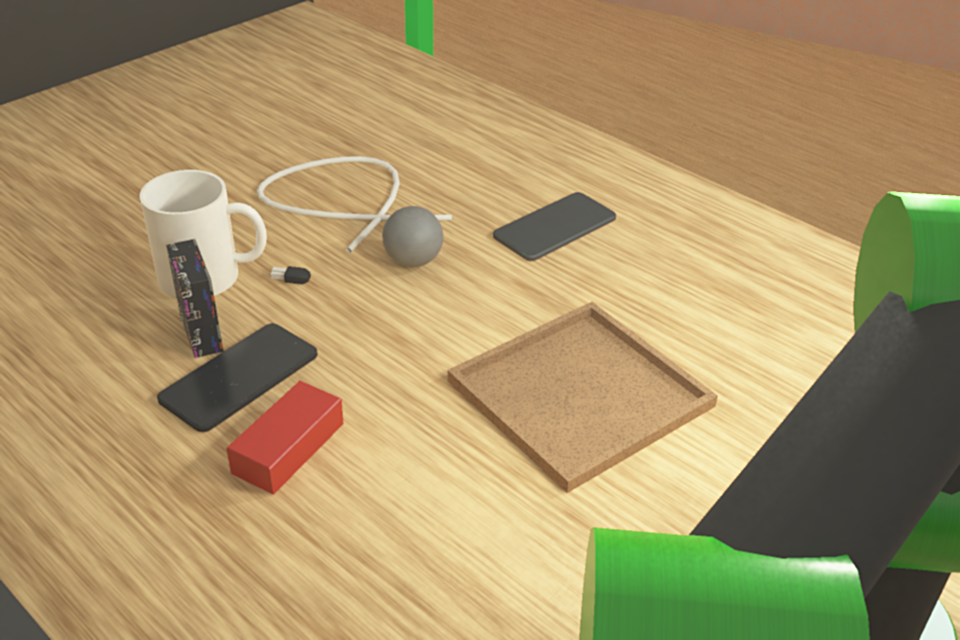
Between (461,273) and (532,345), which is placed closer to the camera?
(532,345)

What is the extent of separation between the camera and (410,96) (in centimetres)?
147.8

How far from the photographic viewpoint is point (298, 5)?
5.643 feet

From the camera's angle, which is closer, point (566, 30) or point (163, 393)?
point (163, 393)

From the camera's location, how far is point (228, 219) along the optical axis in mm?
1093

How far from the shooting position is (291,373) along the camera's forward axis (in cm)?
101.5

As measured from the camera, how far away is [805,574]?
46.2 centimetres

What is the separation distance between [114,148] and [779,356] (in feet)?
2.82

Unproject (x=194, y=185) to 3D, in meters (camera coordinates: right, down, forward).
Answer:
(-0.302, -0.142, 1.115)

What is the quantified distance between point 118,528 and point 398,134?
0.70 meters

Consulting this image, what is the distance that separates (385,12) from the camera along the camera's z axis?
153.92 inches

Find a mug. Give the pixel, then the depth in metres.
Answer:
(196, 225), 1.055 metres

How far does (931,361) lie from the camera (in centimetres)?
52.7

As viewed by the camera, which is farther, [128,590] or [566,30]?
[566,30]

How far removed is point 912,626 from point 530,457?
1.130 ft

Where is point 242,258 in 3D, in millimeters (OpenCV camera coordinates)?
(-252, -65, 1120)

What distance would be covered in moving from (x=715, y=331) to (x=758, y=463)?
22.77 inches

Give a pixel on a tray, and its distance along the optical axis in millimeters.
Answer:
(581, 394), 1002 millimeters

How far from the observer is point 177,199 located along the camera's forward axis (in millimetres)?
1121
